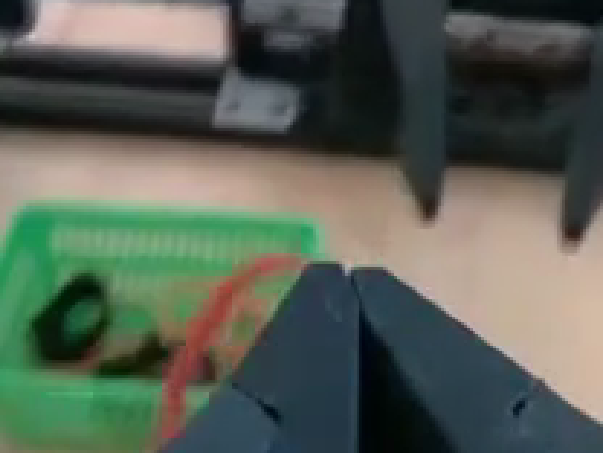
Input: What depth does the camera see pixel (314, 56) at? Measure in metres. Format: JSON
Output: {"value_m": 0.307}
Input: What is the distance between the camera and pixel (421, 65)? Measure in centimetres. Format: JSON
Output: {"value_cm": 24.6}
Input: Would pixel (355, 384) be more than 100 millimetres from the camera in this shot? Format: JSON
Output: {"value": false}
